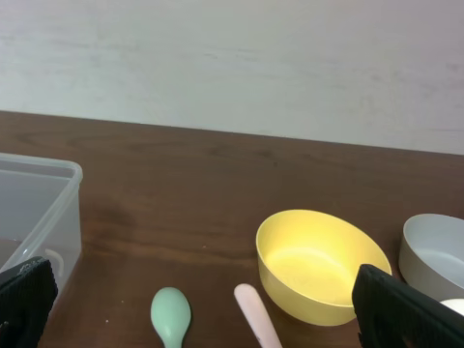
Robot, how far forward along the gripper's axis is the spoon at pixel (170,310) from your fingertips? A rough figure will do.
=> 12 centimeters
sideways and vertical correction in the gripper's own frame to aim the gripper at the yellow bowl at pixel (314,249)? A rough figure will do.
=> Right: 13 centimeters; down: 15 centimeters
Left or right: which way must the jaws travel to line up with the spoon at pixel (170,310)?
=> Left
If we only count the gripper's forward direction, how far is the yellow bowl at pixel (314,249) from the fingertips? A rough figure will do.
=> 21 centimeters
